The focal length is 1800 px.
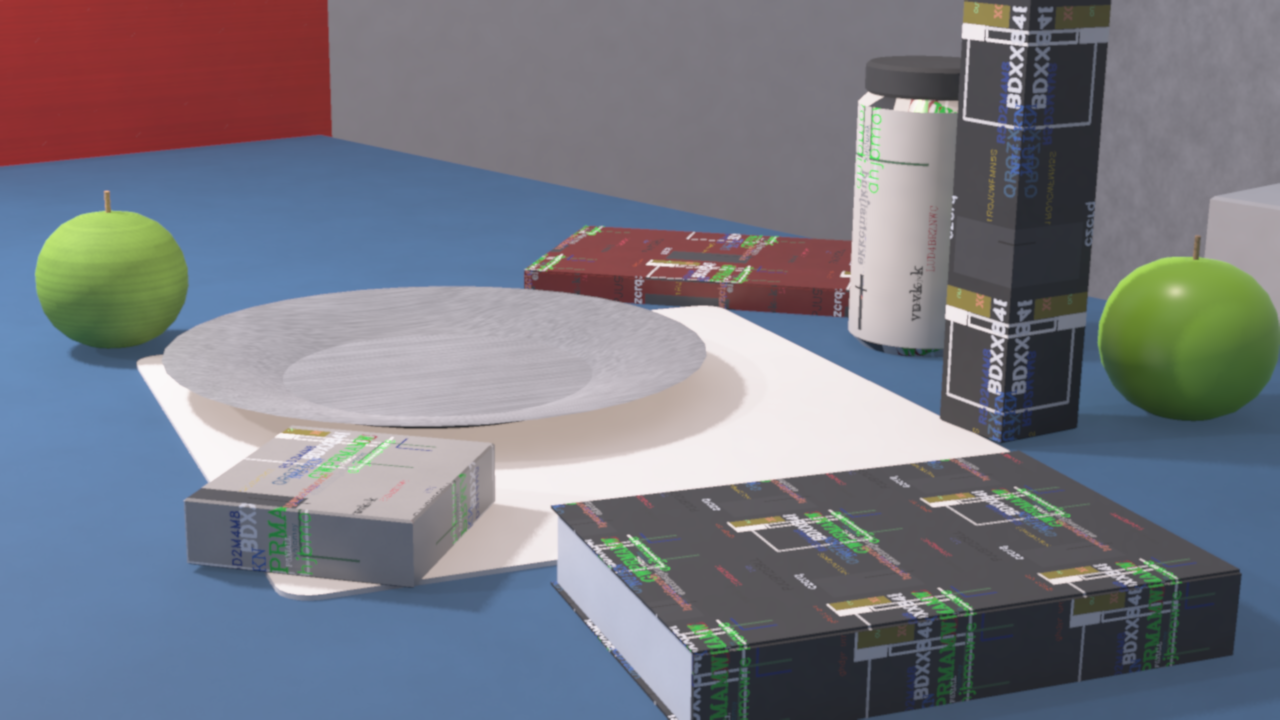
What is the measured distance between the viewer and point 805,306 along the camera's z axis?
952mm

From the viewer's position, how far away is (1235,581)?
535 mm

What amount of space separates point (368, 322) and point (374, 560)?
1.039 ft

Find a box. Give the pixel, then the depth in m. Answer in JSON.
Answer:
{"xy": [342, 506], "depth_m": 0.585}

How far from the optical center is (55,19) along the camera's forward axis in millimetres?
1391

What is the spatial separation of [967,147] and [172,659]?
378mm

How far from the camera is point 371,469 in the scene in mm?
621

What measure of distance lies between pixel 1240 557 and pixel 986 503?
0.332 ft

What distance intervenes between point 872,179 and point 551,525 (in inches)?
11.85

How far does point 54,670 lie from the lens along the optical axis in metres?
0.522

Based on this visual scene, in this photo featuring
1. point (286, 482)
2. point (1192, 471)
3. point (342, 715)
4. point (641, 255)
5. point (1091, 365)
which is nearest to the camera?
point (342, 715)

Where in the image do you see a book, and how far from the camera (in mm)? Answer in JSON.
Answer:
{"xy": [885, 589], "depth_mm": 517}

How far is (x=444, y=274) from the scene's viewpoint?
103.7 cm

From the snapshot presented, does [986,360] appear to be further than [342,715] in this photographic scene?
Yes

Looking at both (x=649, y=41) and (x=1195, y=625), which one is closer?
(x=1195, y=625)

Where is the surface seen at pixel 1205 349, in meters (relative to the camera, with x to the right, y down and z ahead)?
(0.232, -0.004, 0.738)

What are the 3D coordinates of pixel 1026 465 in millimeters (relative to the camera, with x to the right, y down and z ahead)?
(135, 37, 628)

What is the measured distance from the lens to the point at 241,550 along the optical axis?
0.590m

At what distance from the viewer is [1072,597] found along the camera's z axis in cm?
51.6
